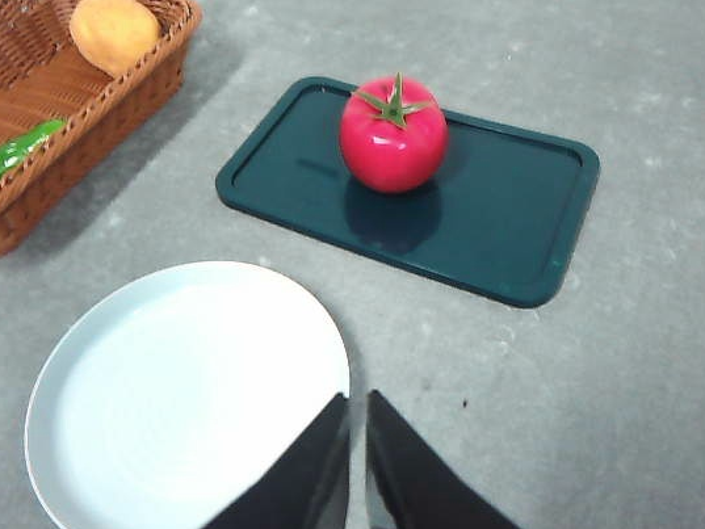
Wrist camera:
Along the camera's viewing axis, the tray located at [515, 218] is 43 cm out.
From where the picture was taken, the surface at [548, 15] is about 58 cm away.
Measured point to point, the tray located at [515, 218] and the surface at [445, 439] are 17 cm apart.
The camera's distance to the surface at [570, 252] comes out to 40 cm.
The estimated depth of the surface at [445, 439] from the camera is 34 cm.
The surface at [548, 15] lies at a distance from the surface at [483, 394] of about 41 cm.
The distance between the lens and the surface at [68, 492] is 32 cm.
